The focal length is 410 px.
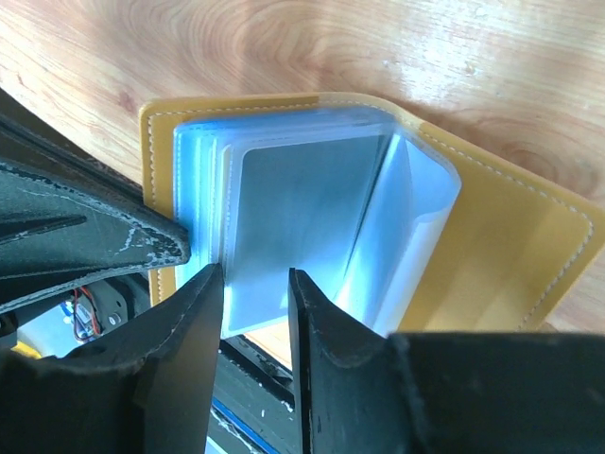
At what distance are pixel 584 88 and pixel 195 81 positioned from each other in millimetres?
150

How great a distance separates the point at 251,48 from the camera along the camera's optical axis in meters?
0.164

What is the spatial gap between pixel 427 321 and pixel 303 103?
0.297 feet

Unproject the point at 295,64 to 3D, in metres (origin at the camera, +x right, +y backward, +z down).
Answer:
(-0.003, -0.156, -0.063)

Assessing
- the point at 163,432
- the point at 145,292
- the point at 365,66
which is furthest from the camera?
the point at 145,292

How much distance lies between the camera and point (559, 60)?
11.3 cm

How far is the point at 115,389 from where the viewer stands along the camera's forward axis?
0.049 m

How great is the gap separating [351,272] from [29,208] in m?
0.114

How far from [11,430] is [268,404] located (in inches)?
10.28

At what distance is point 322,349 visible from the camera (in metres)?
0.072

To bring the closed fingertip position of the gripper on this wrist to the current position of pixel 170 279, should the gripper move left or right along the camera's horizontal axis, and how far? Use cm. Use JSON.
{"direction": "left", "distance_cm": 3.2}

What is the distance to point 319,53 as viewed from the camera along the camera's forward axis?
0.149 meters

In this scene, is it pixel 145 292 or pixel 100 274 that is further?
pixel 145 292

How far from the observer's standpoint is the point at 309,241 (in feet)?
0.483

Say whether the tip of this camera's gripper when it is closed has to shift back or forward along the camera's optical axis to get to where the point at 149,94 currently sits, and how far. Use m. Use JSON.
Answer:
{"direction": "forward", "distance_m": 0.062}

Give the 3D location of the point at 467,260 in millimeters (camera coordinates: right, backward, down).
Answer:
(54, -138, 11)

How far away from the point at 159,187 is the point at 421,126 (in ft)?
0.285

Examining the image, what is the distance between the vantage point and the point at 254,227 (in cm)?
13.2

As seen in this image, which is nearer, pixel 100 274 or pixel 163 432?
pixel 163 432

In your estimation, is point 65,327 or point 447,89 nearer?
point 447,89

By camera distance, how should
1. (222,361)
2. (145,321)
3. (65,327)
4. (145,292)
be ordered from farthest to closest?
1. (65,327)
2. (145,292)
3. (222,361)
4. (145,321)

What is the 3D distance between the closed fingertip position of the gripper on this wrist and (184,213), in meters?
0.036

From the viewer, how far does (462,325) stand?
0.146 metres

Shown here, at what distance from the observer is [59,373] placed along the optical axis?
4.1 cm

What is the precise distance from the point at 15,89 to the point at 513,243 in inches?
13.68

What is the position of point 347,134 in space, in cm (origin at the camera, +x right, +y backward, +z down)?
(1.4, -12.9, -2.9)

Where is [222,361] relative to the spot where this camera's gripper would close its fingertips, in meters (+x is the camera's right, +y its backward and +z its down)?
(-0.040, -0.139, 0.080)
